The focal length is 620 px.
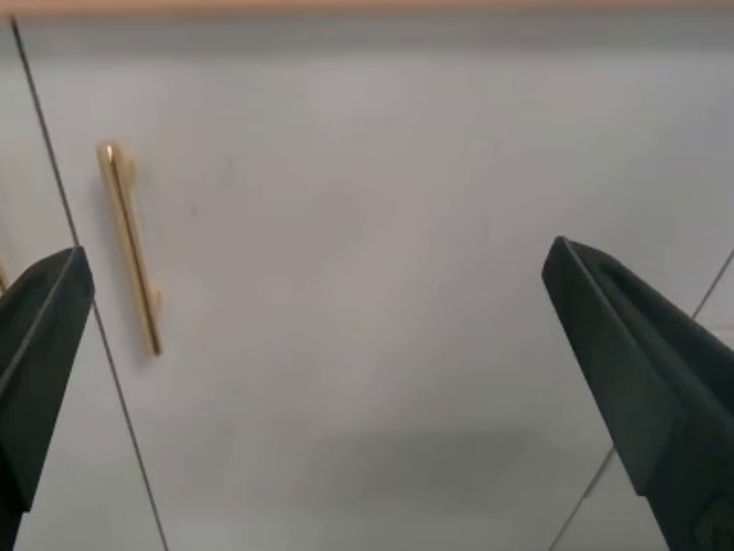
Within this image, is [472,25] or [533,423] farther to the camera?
[533,423]

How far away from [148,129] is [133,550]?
51.2cm

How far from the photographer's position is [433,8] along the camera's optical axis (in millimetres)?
273

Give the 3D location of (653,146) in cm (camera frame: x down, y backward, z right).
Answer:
(-6.8, -34.7, 14.8)

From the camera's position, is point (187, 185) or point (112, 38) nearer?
point (112, 38)

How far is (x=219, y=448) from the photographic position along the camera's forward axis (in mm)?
500

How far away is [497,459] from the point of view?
1.813 feet

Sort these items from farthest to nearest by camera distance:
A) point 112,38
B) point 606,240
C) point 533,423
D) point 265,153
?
point 533,423 → point 606,240 → point 265,153 → point 112,38

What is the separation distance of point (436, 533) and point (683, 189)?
16.98 inches

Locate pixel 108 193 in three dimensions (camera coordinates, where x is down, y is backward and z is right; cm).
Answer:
(-4.3, -30.2, -13.4)

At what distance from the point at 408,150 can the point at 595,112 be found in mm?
93

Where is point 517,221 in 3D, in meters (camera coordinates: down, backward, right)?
(-0.031, -0.370, 0.085)

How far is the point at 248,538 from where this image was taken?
2.041 feet

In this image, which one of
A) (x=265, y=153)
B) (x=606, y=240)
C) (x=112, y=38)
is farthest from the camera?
(x=606, y=240)

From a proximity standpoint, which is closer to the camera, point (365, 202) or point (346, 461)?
point (365, 202)

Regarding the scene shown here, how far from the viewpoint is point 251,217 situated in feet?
1.122

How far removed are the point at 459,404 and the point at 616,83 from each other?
0.864ft

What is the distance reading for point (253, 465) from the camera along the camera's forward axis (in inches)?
20.61

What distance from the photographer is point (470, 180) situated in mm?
345

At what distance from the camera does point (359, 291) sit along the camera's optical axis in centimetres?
39.3

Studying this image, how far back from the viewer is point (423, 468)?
0.552m

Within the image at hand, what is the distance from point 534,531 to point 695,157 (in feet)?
1.472

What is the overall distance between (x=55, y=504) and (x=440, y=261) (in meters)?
0.436
